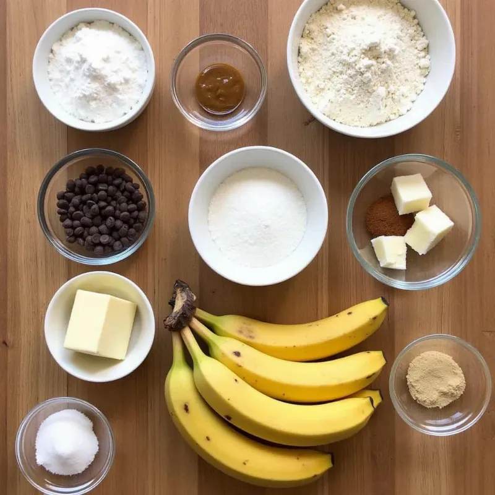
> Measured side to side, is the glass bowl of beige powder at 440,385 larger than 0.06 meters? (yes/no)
Yes.
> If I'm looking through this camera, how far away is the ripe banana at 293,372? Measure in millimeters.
Approximately 699 millimeters.
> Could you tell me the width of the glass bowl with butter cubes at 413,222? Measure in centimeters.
Approximately 13.3 centimeters.
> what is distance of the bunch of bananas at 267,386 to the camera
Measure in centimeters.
Approximately 69.3 centimeters.
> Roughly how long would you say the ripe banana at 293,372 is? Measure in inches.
Approximately 7.1 inches.
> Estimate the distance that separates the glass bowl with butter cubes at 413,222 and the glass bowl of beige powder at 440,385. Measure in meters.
Approximately 0.167 meters.
